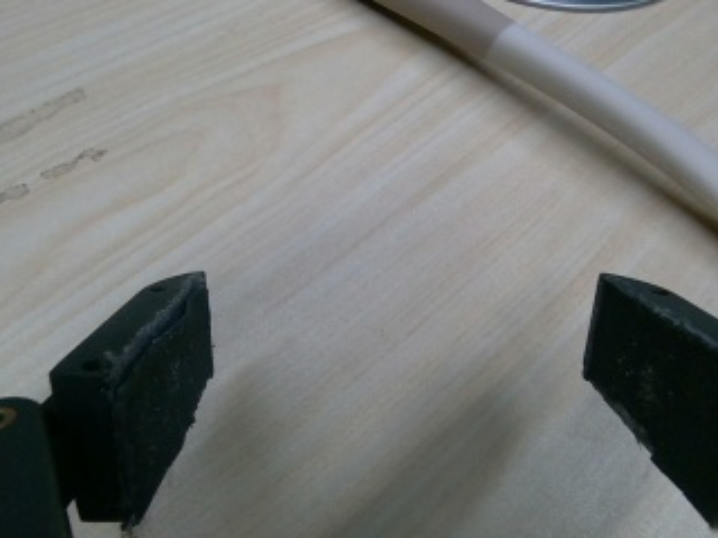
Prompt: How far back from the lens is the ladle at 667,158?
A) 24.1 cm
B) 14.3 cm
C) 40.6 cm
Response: B) 14.3 cm

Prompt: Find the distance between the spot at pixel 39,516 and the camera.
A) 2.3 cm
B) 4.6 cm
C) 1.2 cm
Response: B) 4.6 cm

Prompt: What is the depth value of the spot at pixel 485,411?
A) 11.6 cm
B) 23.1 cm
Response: A) 11.6 cm

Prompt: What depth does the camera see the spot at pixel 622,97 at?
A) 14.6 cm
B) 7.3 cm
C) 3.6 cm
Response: A) 14.6 cm

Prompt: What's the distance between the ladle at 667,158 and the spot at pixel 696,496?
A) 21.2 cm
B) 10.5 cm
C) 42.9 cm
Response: B) 10.5 cm

